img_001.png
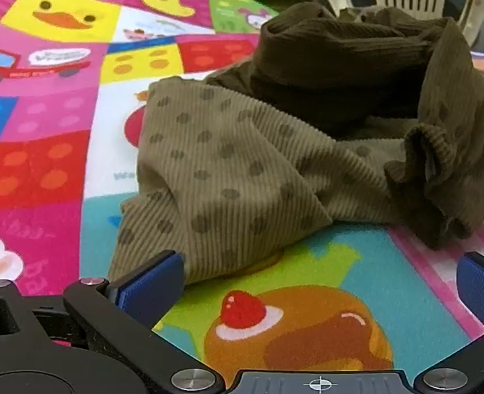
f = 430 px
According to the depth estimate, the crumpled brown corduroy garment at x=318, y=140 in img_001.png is 24cm from the camera.
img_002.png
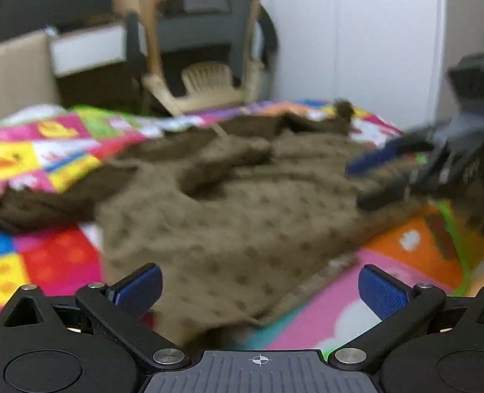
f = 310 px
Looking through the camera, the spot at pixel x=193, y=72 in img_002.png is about 110cm away.
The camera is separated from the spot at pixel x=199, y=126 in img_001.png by 27cm.
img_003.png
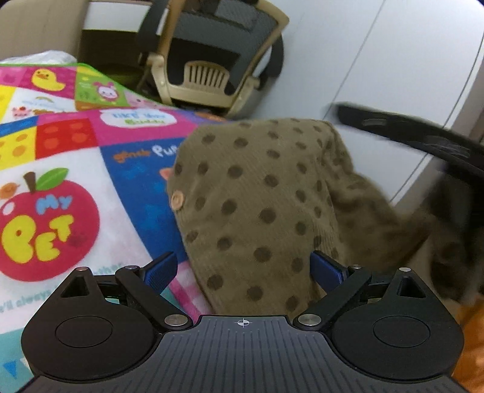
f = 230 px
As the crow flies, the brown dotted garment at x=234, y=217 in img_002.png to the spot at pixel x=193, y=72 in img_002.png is 95cm.
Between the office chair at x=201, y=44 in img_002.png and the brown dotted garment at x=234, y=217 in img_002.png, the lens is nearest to the brown dotted garment.
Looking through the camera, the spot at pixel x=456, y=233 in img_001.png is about 23cm away.
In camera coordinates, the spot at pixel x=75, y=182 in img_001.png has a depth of 30cm.
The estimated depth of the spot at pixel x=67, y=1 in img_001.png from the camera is 66cm.
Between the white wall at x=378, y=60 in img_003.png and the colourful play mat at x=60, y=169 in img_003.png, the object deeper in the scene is the white wall.
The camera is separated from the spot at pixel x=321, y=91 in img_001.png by 28cm.
